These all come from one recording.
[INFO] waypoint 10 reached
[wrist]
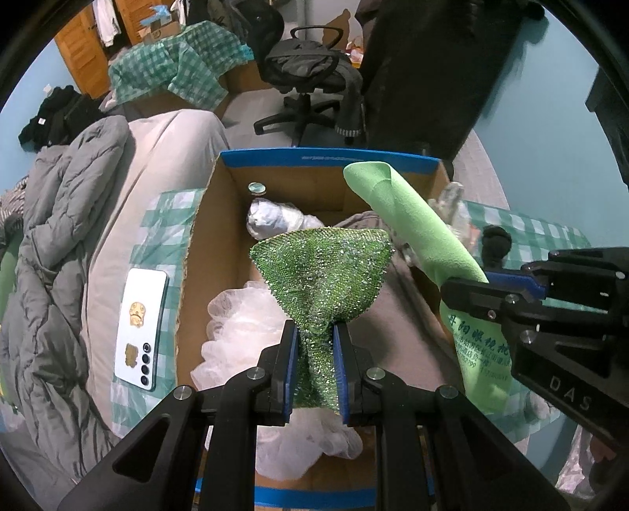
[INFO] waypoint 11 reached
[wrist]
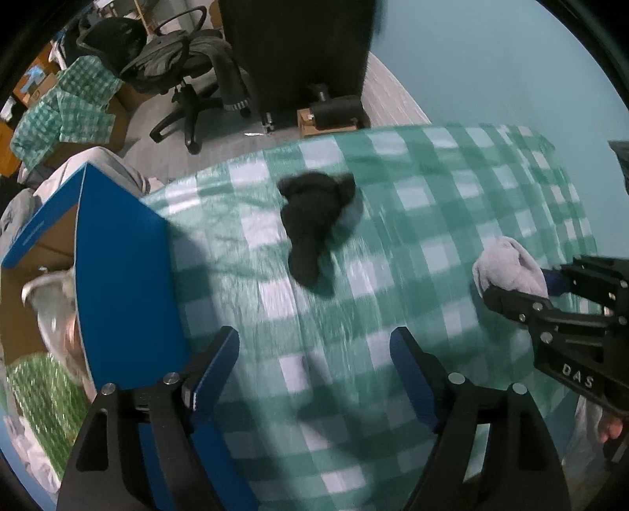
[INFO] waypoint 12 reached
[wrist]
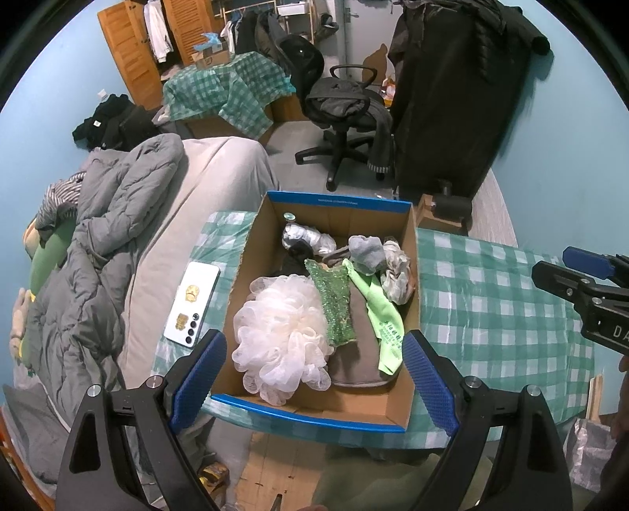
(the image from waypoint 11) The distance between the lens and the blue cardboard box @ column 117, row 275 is 12.2cm.
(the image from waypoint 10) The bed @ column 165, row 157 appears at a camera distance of 71.9cm.
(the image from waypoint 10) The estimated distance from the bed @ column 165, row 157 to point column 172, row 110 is 91.0cm.
